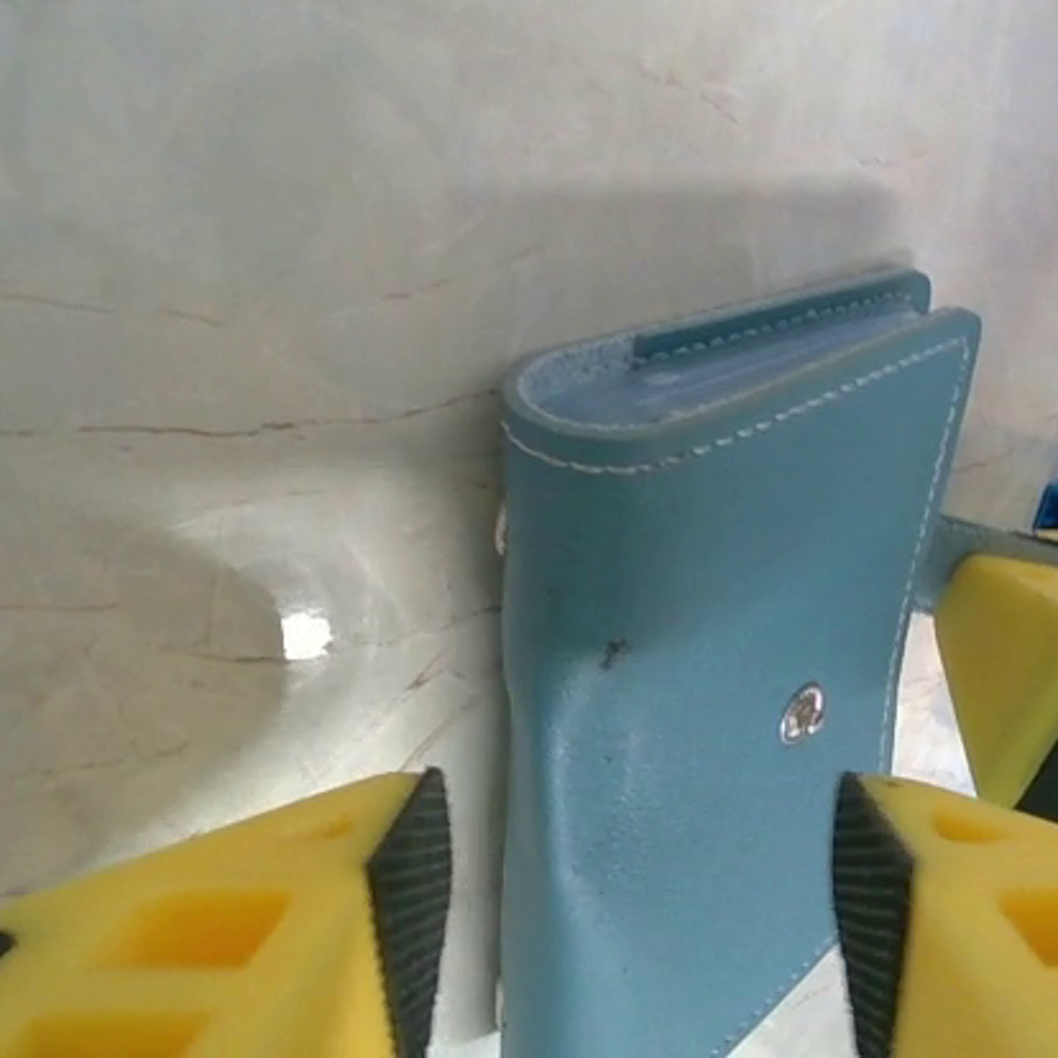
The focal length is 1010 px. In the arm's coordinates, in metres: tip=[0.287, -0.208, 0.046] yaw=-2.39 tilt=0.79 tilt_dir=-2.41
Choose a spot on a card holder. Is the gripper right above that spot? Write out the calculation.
Card holder: pixel (727, 476)
Spot straight below the gripper: (528, 741)
Gap right in the picture ≈ 0.022 m
Gap up in the picture ≈ 0.026 m
Picture right, in the arm's axes = (cos(yaw), sin(yaw)) = (cos(-2.39), sin(-2.39)) = (-0.731, -0.683)
Picture up, in the arm's axes = (-sin(yaw), cos(yaw)) = (0.683, -0.731)
Move = gap right × picture right + gap up × picture up = 0.022 × (-0.731, -0.683) + 0.026 × (0.683, -0.731) = (0.002, -0.034) m
New position = tip + move = (0.287, -0.208) + (0.002, -0.034) = (0.289, -0.242) m
Length of the move = √(0.002² + (-0.034)²) = 0.034 m
Lined up (within 0.02 m)? 0.034 ≥ 0.02, so no
